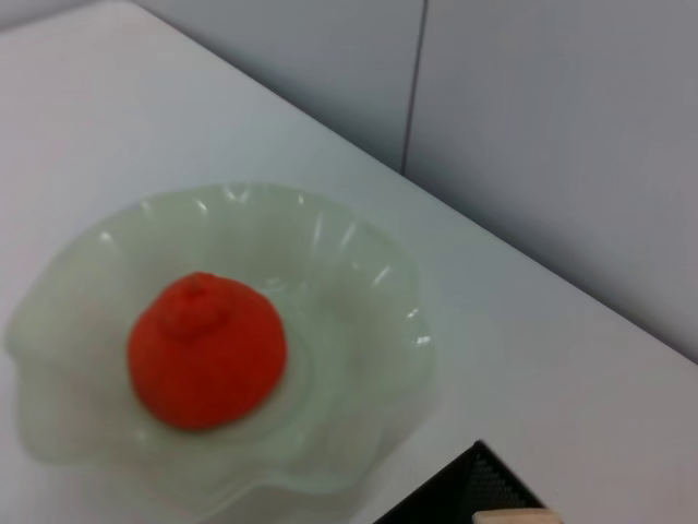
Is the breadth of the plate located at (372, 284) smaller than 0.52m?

Yes

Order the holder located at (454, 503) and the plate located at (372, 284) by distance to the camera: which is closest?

The holder

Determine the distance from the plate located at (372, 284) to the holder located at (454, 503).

0.192m

